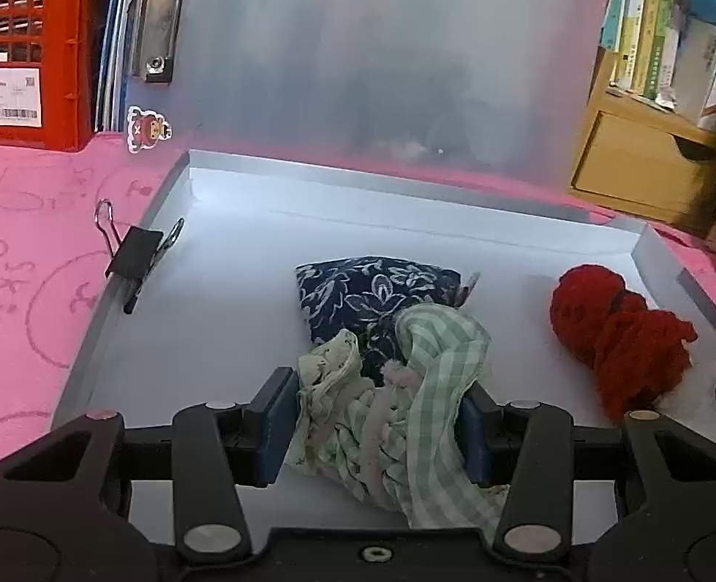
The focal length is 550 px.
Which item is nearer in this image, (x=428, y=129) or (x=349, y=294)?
(x=349, y=294)

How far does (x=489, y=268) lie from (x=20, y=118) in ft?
1.062

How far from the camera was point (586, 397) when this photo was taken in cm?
22.5

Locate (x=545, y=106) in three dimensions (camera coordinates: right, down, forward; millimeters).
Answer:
(133, -130, 357)

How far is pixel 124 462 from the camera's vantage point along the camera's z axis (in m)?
0.087

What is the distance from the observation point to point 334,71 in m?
0.335

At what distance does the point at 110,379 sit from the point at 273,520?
76 millimetres

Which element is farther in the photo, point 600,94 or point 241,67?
point 600,94

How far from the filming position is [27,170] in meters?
0.295

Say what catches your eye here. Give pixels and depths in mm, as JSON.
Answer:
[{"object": "navy floral cloth", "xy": [371, 289], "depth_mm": 222}, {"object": "open grey box", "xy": [232, 198], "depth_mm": 290}, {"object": "black binder clip", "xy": [137, 257], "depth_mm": 202}]

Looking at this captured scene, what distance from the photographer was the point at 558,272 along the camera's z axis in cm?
30.2

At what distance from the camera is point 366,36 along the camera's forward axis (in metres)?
0.326

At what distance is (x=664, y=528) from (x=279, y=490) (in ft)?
0.439

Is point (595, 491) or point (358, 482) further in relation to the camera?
point (595, 491)

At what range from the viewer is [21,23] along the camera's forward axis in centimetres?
27.5

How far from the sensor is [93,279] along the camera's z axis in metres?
0.233

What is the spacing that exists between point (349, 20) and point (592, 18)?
0.566 feet

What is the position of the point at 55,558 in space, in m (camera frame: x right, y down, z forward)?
(-0.036, 0.033, 0.053)
